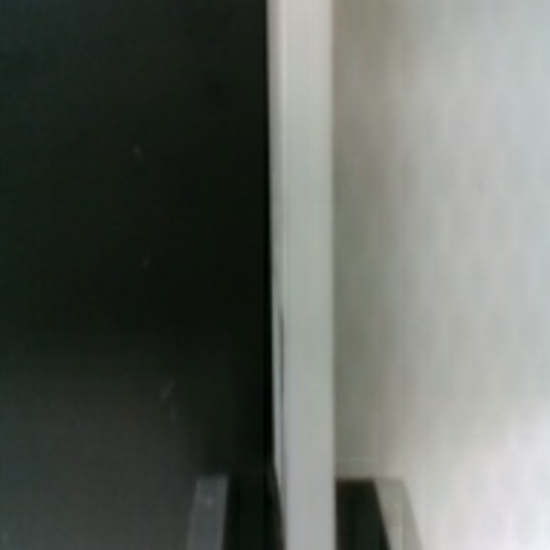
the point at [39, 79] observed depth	9.5 cm.
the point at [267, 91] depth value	9.8 cm.
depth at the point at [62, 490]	10.3 cm.
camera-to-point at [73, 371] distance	10.1 cm.
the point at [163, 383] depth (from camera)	10.2 cm.
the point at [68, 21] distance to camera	9.5 cm.
